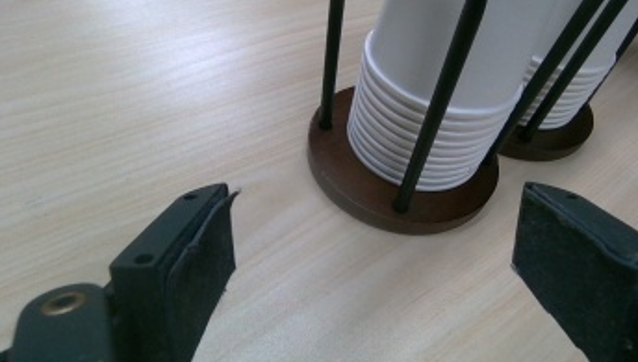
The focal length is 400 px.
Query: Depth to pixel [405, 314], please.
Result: 0.172 m
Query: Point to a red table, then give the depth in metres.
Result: Not in frame
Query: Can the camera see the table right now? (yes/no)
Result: Yes
